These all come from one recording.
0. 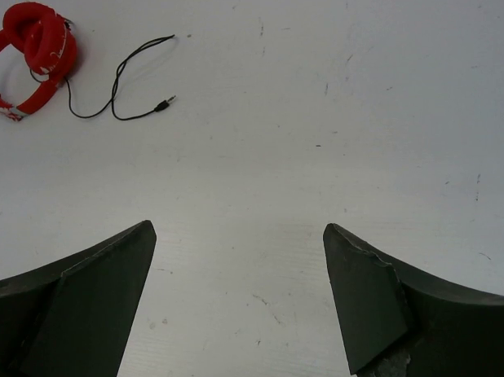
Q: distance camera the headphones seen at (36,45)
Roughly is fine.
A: Somewhere near 49 centimeters.
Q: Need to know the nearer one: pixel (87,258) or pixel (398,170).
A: Pixel (87,258) is nearer.
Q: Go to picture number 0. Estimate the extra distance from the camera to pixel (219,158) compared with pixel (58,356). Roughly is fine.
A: That's about 29 centimeters.
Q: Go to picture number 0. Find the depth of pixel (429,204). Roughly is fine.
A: I'd say 27 centimeters.
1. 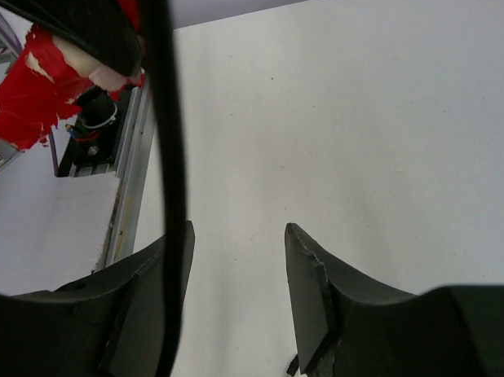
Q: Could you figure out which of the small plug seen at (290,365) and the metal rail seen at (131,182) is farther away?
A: Looks like the metal rail.
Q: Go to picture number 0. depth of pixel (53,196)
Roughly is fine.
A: Roughly 44 centimeters.
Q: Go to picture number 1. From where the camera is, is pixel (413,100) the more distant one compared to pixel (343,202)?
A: Yes.
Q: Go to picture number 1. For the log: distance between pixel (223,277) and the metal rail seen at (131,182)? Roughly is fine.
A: Looks like 22 centimeters.
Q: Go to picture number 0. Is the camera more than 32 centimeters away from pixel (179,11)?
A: Yes.
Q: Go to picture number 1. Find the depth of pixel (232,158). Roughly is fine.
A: 47 centimeters, roughly.
